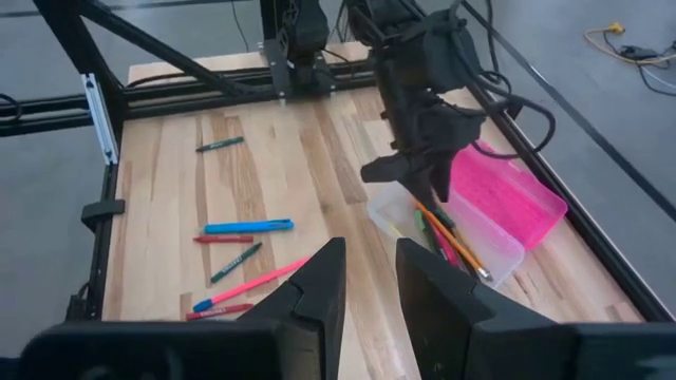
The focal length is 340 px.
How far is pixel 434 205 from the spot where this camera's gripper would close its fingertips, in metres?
0.37

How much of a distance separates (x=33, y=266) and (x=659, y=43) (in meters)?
4.27

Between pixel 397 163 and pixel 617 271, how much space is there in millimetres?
402

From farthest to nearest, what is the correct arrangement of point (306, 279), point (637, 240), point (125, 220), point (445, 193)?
point (637, 240)
point (125, 220)
point (445, 193)
point (306, 279)

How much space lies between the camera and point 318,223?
0.55m

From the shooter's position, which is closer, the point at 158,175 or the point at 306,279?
the point at 306,279

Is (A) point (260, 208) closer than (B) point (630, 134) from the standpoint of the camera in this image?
Yes

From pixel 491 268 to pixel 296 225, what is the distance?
30.2 cm

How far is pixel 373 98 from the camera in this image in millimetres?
734

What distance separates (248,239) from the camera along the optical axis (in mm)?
519

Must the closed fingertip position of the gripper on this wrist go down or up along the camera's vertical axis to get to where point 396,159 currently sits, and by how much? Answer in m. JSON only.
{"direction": "up", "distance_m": 0.055}

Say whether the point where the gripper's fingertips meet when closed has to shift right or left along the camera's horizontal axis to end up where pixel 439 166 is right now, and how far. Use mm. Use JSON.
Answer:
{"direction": "right", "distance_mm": 125}

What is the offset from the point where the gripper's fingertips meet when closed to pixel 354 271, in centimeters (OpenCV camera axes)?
(1.3, 9.8, 39.2)

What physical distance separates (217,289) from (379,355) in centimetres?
23.6

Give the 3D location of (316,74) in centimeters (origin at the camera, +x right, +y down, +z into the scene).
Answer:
(-4.5, -24.2, 70.5)

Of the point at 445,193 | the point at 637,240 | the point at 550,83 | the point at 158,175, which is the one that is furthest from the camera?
the point at 550,83

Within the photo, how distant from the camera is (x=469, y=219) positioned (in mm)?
546

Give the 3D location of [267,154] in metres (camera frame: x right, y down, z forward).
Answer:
(-0.128, -0.068, 0.625)

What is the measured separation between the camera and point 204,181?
58.4 centimetres

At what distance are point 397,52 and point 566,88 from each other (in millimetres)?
2512

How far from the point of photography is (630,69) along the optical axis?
8.152ft

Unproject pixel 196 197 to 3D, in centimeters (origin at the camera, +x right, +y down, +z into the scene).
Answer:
(-23.2, 0.9, 56.2)

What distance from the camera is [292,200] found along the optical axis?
570mm

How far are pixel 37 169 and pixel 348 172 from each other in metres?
1.81

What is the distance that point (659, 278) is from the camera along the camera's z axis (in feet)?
4.97

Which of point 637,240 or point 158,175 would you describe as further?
point 637,240

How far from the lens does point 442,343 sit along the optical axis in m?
0.07
